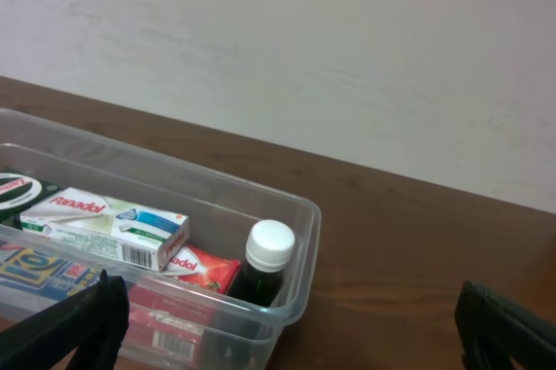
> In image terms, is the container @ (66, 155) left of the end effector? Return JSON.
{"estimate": true}
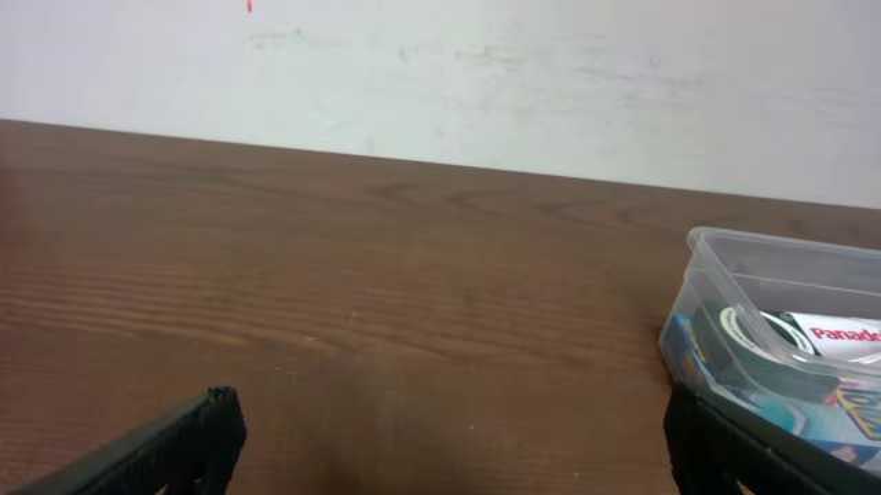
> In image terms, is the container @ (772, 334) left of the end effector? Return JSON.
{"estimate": false}
